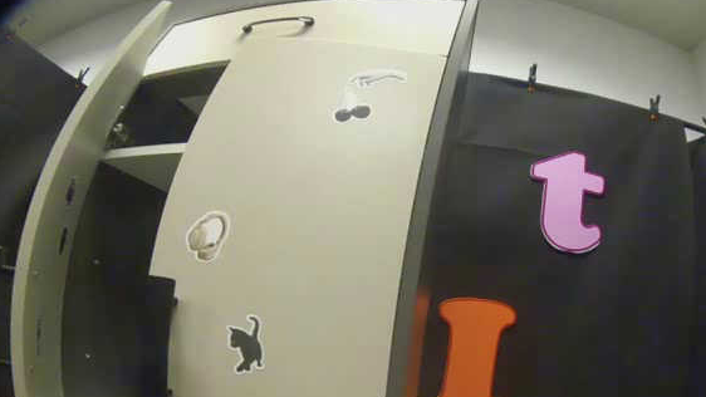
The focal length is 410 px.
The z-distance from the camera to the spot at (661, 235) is 83.5 centimeters.
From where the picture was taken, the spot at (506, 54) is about 181.5 centimeters away.
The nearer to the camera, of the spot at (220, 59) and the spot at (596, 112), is the spot at (220, 59).
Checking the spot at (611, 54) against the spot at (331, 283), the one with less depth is the spot at (331, 283).
